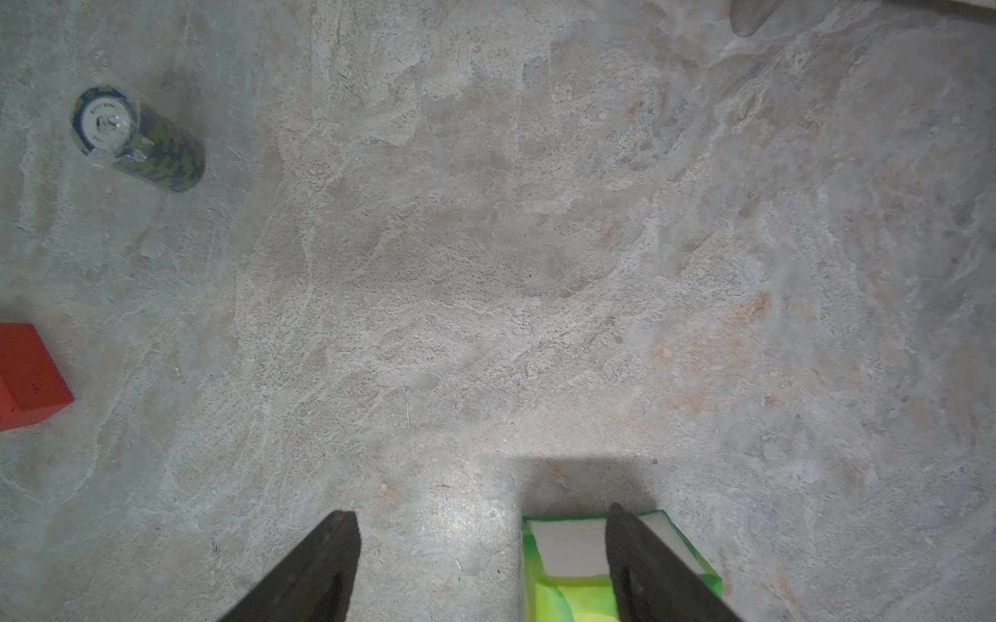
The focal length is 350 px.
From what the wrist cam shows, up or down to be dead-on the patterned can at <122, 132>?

The gripper should go up.

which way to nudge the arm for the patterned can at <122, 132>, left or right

Hmm, left.

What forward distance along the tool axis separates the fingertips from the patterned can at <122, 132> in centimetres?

Approximately 14.7 centimetres.

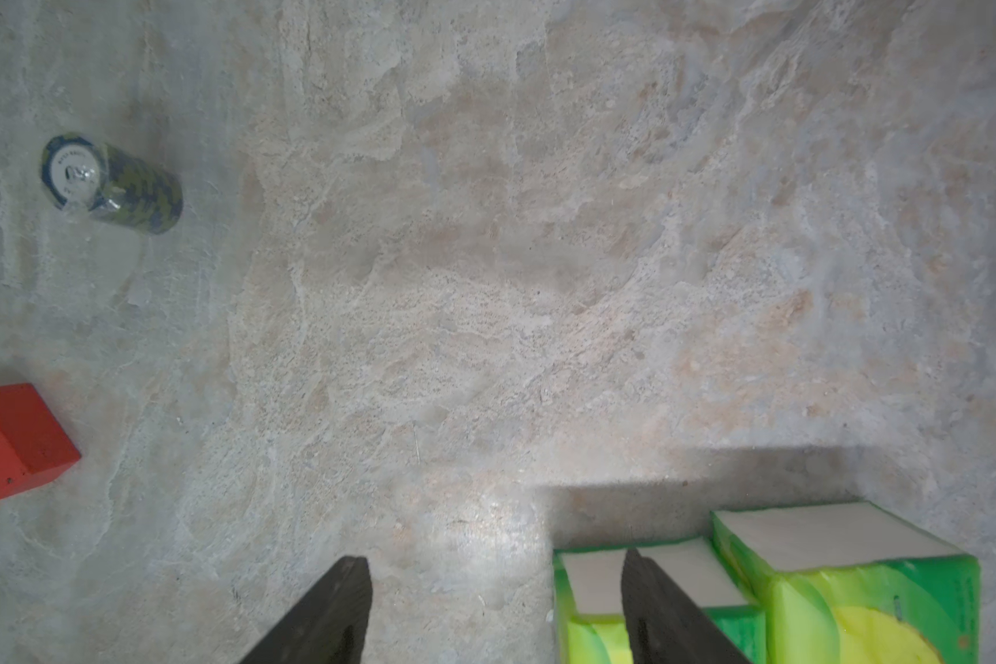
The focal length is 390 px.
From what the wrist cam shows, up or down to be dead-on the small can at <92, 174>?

The gripper should go up.

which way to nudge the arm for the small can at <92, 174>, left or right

Hmm, left.

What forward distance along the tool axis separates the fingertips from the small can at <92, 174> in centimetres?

Approximately 15.0 centimetres.

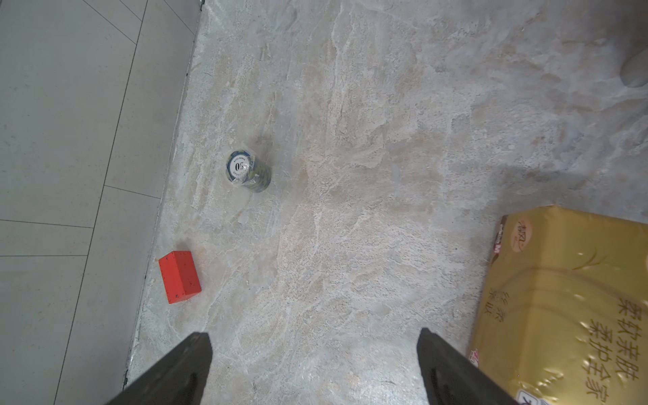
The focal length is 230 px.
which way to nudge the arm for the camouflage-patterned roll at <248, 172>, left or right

Hmm, left.

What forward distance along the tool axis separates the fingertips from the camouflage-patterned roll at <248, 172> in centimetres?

Approximately 18.7 centimetres.

